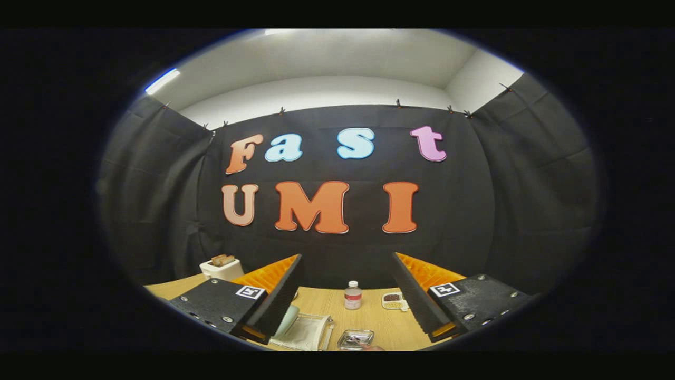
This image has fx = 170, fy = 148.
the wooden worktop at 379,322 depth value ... 464 millimeters
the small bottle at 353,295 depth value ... 547 millimeters
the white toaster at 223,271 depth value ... 551 millimeters
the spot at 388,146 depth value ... 843 millimeters
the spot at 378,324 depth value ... 447 millimeters
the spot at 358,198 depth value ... 827 millimeters
